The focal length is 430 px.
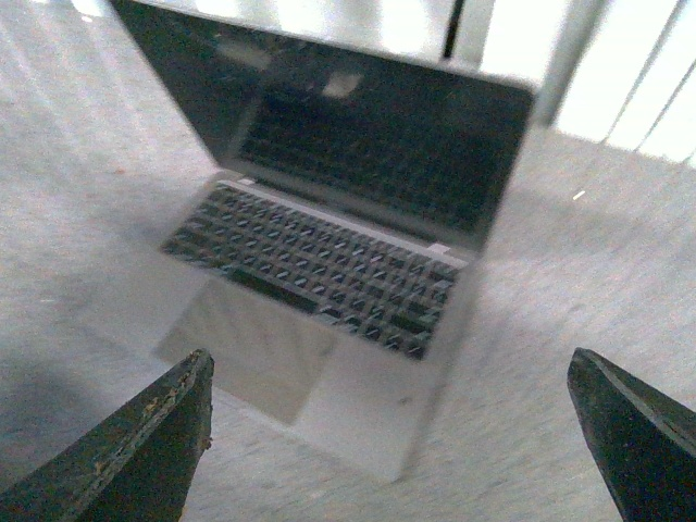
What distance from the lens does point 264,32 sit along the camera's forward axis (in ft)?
0.91

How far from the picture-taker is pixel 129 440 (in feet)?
0.22

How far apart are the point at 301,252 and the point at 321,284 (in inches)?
1.60

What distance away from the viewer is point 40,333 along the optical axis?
381 mm

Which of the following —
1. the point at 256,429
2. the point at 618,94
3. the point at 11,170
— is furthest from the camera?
the point at 11,170

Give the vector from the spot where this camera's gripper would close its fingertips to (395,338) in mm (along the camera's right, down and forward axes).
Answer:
(29, 35, 245)

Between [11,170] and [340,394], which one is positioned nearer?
[340,394]

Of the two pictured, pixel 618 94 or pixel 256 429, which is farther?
pixel 618 94

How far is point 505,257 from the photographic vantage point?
386 millimetres

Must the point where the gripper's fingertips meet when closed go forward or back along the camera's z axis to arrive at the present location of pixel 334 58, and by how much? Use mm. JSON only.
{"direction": "forward", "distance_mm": 174}

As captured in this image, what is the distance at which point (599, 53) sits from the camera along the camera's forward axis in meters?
0.46

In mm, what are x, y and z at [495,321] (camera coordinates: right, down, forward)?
(119, 45, 352)

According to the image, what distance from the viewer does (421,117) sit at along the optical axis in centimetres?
29.0

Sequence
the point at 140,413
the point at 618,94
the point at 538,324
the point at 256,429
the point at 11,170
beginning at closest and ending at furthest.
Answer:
the point at 140,413
the point at 256,429
the point at 538,324
the point at 618,94
the point at 11,170

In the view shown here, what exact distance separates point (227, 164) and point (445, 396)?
321 mm

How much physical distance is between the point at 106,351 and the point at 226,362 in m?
0.11

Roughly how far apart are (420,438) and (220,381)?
15.8 cm

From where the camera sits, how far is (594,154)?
0.45 m

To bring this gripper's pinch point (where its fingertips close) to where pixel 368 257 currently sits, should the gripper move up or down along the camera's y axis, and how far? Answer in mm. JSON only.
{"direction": "up", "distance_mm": 30}

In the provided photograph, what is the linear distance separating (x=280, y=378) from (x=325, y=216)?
0.16m

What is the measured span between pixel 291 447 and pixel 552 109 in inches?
17.79

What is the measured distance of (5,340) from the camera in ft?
1.25

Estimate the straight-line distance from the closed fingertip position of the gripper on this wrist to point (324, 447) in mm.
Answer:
232

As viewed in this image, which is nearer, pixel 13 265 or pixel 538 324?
pixel 538 324

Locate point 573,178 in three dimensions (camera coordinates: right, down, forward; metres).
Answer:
(0.226, -0.087, 0.432)

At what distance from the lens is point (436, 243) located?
39.4 cm

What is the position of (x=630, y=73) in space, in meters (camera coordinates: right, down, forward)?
(0.299, -0.205, 0.456)
